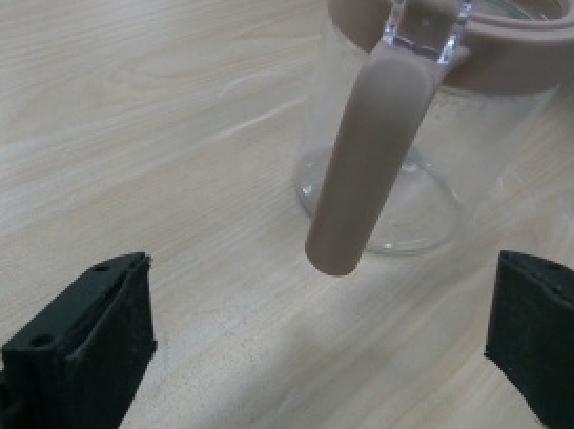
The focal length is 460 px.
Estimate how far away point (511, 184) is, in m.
0.224
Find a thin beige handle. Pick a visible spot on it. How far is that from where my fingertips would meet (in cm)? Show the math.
Where the fingertips would meet: pixel (325, 274), depth ≈ 11.4 cm
Thin beige handle: pixel (398, 78), depth ≈ 10.3 cm
Ahead = object depth - fingertip depth = 10.3 - 11.4 = -1.1 cm
Right of the fingertips ≈ 1.6 cm
Down from the fingertips ≈ -4.5 cm
Straight-line distance = √(ahead² + right² + down²) = √((-1.1)² + 1.6² + (-4.5)²) = 4.9 cm
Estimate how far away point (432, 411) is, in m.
0.146
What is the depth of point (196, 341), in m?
0.150
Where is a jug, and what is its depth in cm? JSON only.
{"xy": [457, 59], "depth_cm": 11.2}
